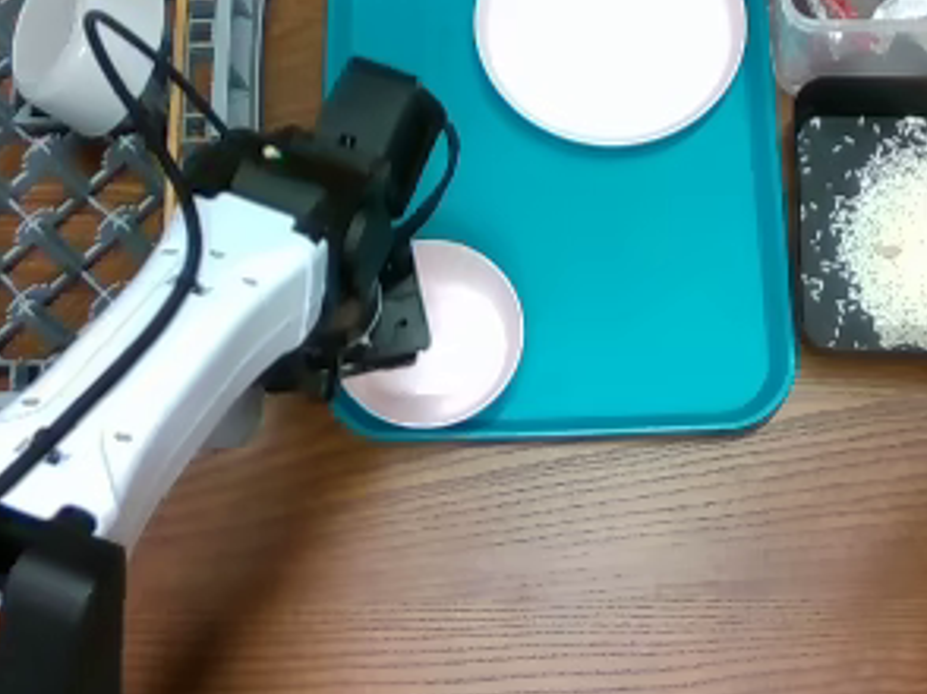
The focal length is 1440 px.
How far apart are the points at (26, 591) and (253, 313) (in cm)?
14.9
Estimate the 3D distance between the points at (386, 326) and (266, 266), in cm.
22.2
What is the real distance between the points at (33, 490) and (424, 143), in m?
0.306
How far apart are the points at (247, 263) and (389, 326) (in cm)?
22.6
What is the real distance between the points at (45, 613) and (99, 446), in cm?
6.3
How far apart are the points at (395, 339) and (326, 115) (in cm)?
14.9
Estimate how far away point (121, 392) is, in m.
0.492
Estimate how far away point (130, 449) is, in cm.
47.5
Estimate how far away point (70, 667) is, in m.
0.423
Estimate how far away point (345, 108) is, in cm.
68.4
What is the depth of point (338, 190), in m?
0.604
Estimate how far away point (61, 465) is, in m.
0.462
